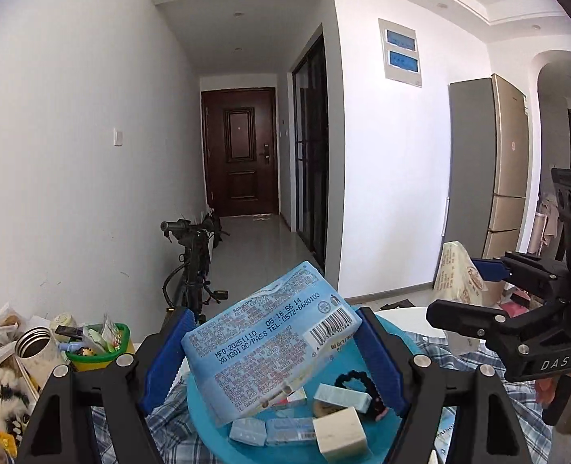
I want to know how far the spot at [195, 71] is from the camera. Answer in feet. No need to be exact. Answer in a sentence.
The spot at [195, 71] sits 10 feet from the camera.
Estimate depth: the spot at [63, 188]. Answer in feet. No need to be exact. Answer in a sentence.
The spot at [63, 188] has a depth from the camera of 2 feet.
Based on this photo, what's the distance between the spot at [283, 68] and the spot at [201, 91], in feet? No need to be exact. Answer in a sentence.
Going straight from the spot at [283, 68] to the spot at [201, 91] covers 5 feet.
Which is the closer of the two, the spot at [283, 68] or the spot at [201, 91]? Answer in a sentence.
When the spot at [283, 68] and the spot at [201, 91] are compared by distance to the camera, the closer is the spot at [283, 68].
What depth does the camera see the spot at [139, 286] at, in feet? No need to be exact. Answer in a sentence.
The estimated depth of the spot at [139, 286] from the camera is 4 feet.
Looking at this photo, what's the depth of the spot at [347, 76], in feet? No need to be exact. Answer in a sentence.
The camera is separated from the spot at [347, 76] by 4 feet.
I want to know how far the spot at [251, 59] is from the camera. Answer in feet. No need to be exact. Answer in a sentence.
In this image, the depth of the spot at [251, 59] is roughly 9 feet.
